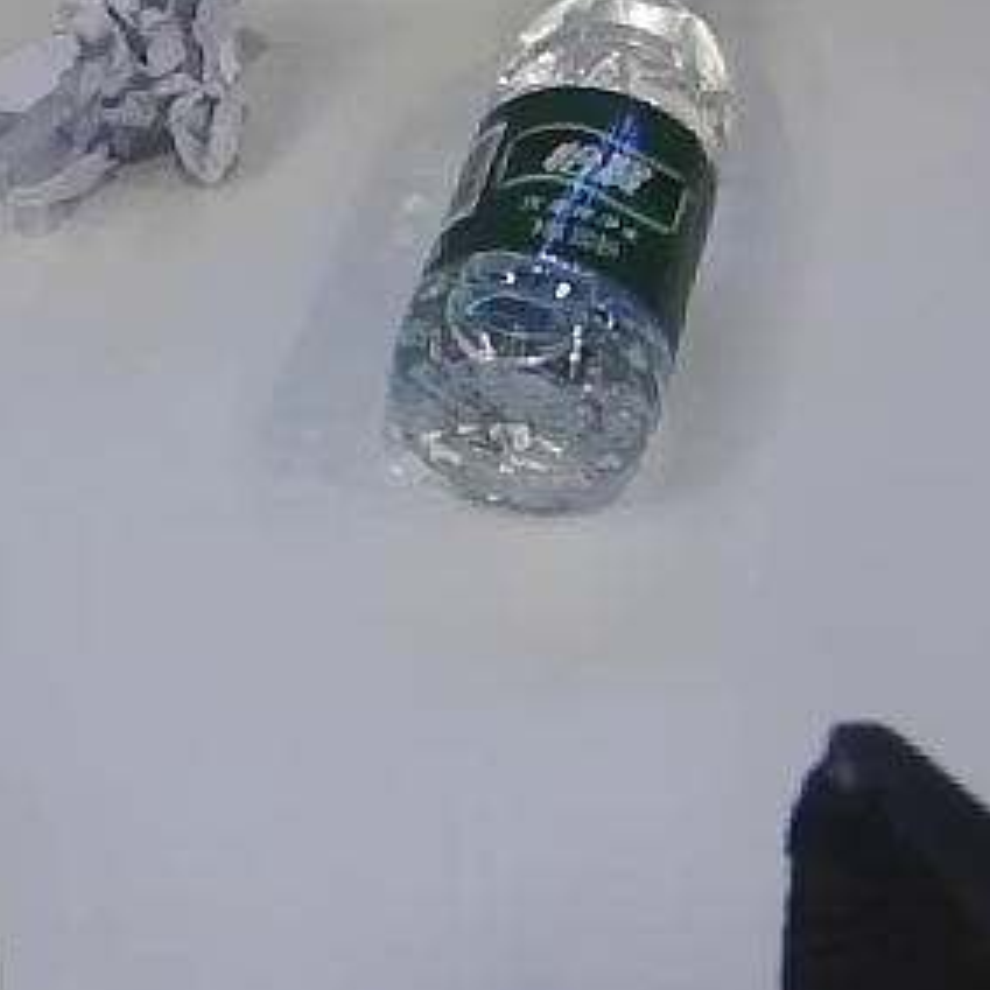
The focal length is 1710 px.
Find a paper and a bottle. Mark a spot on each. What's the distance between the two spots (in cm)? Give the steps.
Paper: at (131, 82), depth ≈ 44.7 cm
Bottle: at (536, 344), depth ≈ 35.9 cm
Gap across the image ≈ 12.2 cm
Depth gap = 44.7 - 35.9 = 8.8 cm
Distance = √(gap across the image² + depth gap²) = √(12.2² + 8.8²) = 15.0 cm
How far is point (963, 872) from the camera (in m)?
0.094
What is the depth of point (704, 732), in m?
0.357
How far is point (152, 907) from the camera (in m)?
0.348
